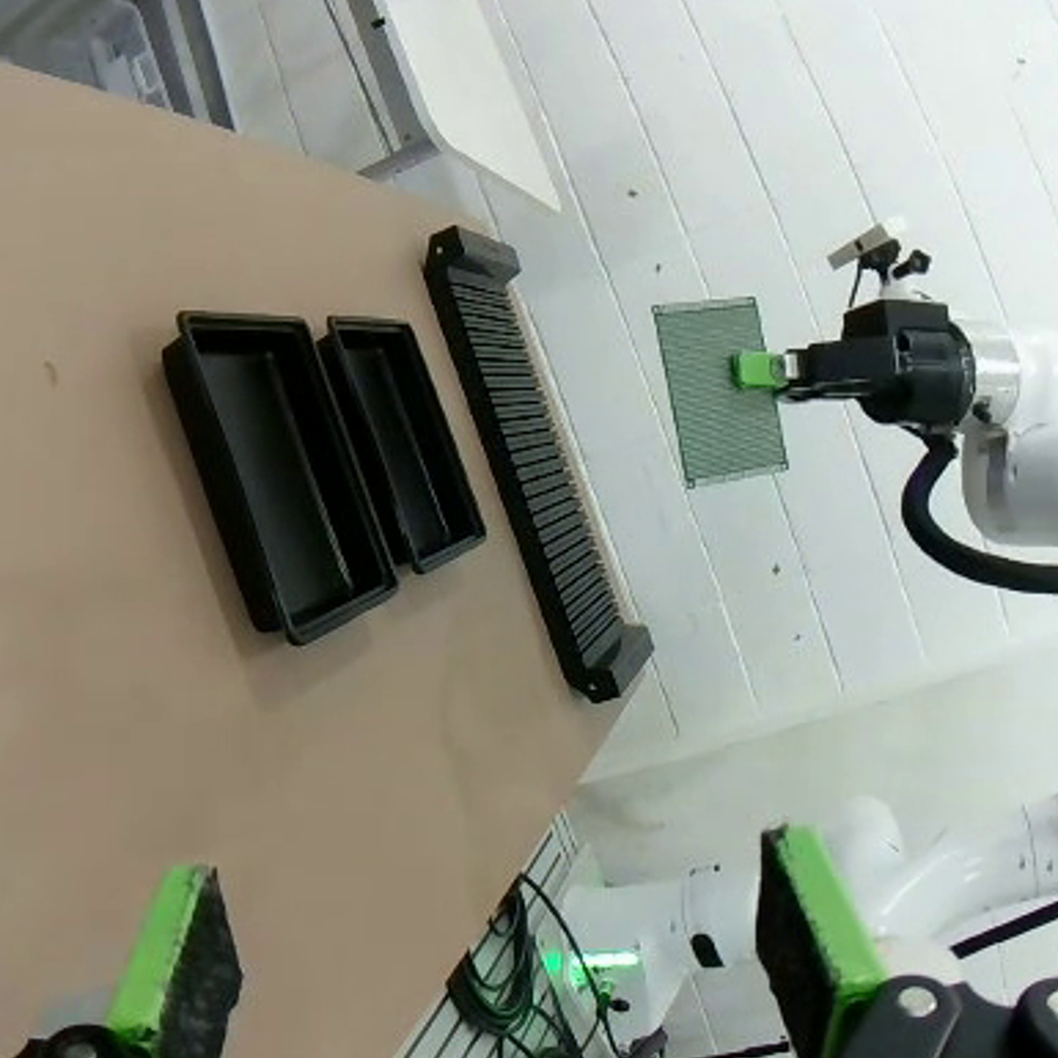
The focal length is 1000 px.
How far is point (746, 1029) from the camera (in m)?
2.23
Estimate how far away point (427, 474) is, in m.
0.77
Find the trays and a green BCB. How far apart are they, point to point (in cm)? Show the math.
Trays: at (276, 468), depth ≈ 58.5 cm
Green BCB: at (726, 388), depth ≈ 62.4 cm
Gap in the image plane ≈ 28.5 cm
Depth gap = 62.4 − 58.5 = 3.9 cm
Total distance = √(gap in the image plane² + depth gap²) = √(28.5² + 3.9²) = 28.8 cm
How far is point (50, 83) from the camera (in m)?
0.47
